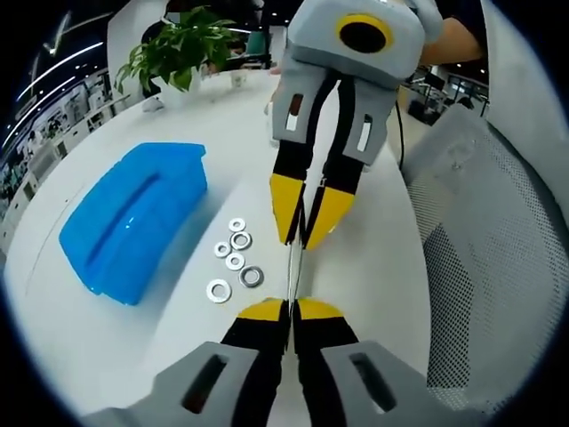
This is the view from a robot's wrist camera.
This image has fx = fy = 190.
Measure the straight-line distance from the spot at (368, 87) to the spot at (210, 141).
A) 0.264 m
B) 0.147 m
A
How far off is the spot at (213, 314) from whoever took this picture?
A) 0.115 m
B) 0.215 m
A
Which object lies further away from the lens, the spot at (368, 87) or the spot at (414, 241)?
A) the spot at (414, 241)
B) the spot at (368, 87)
A
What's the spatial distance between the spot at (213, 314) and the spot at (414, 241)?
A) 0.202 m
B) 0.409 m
A
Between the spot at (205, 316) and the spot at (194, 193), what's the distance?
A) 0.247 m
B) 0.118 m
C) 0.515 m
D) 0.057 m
B
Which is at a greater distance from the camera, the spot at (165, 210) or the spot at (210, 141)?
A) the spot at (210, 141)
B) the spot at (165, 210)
A
